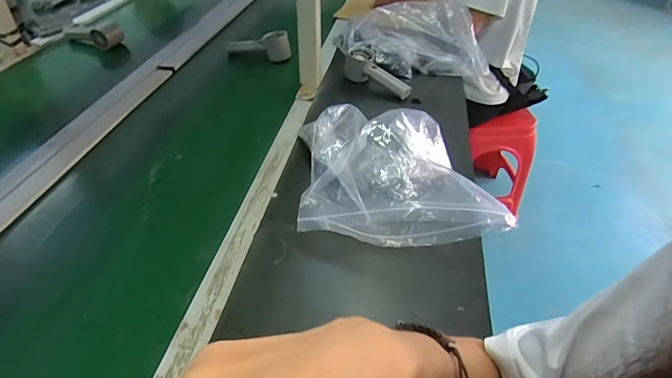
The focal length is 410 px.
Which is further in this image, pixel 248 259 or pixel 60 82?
pixel 60 82

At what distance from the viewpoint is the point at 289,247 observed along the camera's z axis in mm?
516

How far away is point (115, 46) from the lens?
1011 millimetres

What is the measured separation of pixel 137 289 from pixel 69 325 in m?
0.074

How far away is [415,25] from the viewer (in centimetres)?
91.7

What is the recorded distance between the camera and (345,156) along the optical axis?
1.803 ft

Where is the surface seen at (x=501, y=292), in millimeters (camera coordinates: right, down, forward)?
(707, 445, 1738)

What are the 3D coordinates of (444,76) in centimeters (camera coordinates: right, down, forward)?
(24.6, -25.6, 92.2)

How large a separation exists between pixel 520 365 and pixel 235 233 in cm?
37.2

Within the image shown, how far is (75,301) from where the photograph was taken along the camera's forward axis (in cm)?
46.6

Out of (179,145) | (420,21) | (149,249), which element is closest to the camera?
(149,249)

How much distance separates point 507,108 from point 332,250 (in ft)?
3.438

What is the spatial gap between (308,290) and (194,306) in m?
0.132

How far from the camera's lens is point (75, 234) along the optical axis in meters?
0.556

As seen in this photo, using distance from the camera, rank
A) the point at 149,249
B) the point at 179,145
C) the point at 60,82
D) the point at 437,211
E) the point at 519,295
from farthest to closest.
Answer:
the point at 519,295
the point at 60,82
the point at 179,145
the point at 149,249
the point at 437,211

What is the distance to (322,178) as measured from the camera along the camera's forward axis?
53.6cm

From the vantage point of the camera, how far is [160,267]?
513mm

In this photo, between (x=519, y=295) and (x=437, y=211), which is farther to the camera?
(x=519, y=295)

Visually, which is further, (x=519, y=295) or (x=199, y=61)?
(x=519, y=295)

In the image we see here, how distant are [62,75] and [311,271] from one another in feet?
3.087

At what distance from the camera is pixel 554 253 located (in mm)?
1753

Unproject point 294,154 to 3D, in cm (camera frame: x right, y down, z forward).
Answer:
(-7.0, -5.8, 68.3)

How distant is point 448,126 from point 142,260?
814mm
